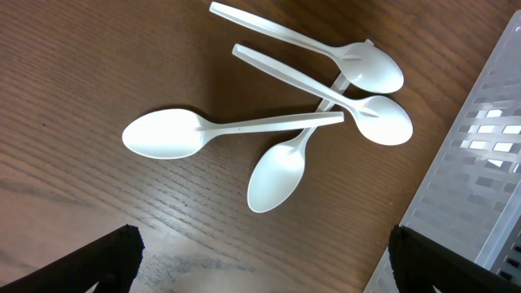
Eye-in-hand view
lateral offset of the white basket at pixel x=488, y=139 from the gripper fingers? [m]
right 0.166 meters

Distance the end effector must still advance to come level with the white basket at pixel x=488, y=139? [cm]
10.4 centimeters

